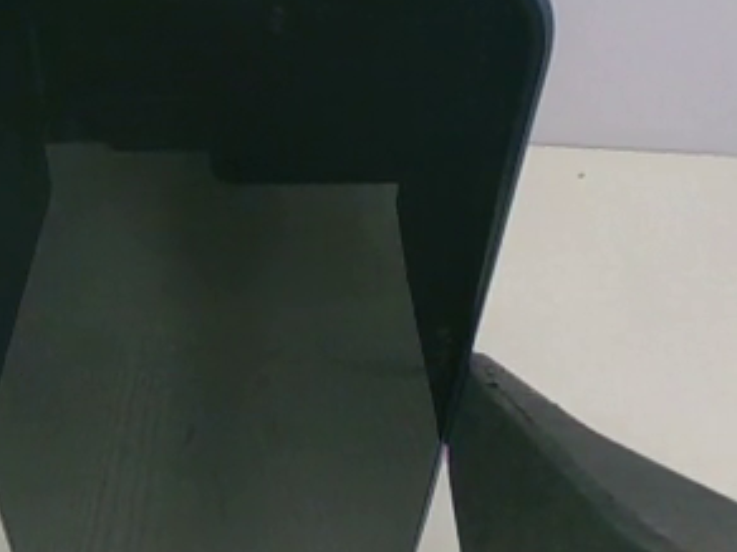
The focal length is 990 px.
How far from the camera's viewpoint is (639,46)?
25.8 centimetres

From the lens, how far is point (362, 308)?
12.7 centimetres

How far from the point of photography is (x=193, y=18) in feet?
0.305

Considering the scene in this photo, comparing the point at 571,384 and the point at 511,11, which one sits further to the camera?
the point at 571,384

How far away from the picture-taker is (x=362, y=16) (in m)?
0.095

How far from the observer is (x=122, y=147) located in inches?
4.05

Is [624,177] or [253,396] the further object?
[624,177]

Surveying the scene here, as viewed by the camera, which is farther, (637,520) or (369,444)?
(369,444)

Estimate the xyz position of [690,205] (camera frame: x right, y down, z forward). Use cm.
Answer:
(9.1, -2.0, 29.7)

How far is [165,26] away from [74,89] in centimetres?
1.2

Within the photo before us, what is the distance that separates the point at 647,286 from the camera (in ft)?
0.936

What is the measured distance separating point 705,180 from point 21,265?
234 millimetres

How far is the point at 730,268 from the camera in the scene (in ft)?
0.957

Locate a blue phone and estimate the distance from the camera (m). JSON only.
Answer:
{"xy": [205, 301], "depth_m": 0.123}

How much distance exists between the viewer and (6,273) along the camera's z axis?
11.4cm

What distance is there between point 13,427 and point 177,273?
0.135ft

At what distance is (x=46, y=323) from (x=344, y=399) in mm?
44

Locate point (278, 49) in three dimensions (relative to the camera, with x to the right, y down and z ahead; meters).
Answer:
(-0.009, -0.022, 0.097)
